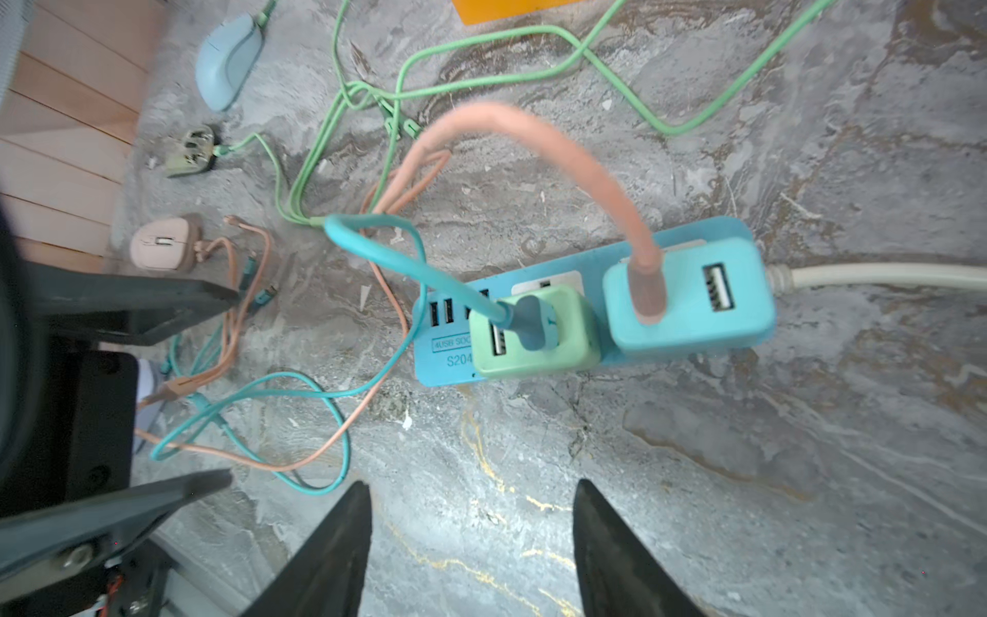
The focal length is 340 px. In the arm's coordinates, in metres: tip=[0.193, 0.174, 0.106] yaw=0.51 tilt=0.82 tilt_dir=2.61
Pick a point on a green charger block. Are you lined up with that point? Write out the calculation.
Green charger block: at (577, 352)
Where the gripper would land if lowered straight down: (565, 448)
Offset right in the image ≈ 0.026 m
Offset up in the image ≈ 0.040 m
Image right, in the arm's axes = (cos(yaw), sin(yaw)) = (cos(0.51), sin(0.51)) = (0.873, 0.488)
Image up, in the arm's axes = (-sin(yaw), cos(yaw)) = (-0.488, 0.873)
Move = offset right * image right + offset up * image up = 0.026 * (0.873, 0.488) + 0.040 * (-0.488, 0.873) = (0.003, 0.048) m
Goal = tip + move = (0.193, 0.174) + (0.003, 0.048) = (0.196, 0.222) m
Length of the move = sqrt(0.003^2 + 0.048^2) = 0.048 m
Lined up (within 0.02 m)? 0.048 >= 0.02, so no
